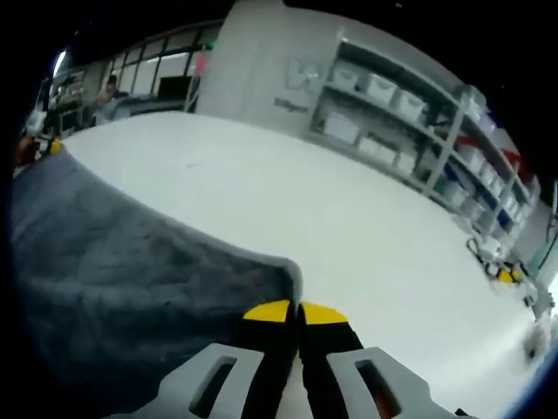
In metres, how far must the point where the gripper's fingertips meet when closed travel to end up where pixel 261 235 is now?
0.073

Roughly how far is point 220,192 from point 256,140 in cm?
34.1

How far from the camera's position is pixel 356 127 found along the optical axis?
175.1cm

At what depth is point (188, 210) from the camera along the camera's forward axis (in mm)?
169

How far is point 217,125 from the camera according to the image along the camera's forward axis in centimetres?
58.1

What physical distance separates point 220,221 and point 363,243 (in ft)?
0.549

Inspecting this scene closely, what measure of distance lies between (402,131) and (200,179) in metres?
2.558

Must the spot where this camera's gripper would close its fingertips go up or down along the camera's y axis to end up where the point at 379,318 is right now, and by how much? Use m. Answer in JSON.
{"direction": "down", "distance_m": 0.030}

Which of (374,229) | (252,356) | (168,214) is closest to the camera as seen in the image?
(252,356)

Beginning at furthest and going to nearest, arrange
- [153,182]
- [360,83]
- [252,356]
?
1. [360,83]
2. [153,182]
3. [252,356]

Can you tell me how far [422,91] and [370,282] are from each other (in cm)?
246.8

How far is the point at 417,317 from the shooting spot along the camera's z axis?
13.5cm

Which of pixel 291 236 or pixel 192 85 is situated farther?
pixel 192 85

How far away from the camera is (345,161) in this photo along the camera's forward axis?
0.628 metres

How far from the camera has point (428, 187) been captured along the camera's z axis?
161.8 centimetres

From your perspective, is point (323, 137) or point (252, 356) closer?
point (252, 356)

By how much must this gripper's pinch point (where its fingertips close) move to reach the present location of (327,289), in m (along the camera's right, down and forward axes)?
(0.018, 0.004, 0.016)

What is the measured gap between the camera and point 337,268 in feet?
0.552

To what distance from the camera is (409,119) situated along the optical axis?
1.335 meters

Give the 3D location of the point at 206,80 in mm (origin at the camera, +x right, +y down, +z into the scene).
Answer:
(-1204, -1932, 1880)

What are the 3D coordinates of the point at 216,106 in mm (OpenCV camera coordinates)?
(-1045, -1546, 2106)

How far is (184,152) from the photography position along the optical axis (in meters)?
0.292

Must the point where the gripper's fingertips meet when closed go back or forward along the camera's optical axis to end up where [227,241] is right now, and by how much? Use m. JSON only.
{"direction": "forward", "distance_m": 0.024}

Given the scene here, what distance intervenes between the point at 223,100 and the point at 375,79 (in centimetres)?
193.2

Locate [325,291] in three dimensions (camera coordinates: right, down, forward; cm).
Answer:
(2.8, 6.0, 14.1)

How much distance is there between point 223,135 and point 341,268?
1.545 ft

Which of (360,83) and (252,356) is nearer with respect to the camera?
(252,356)
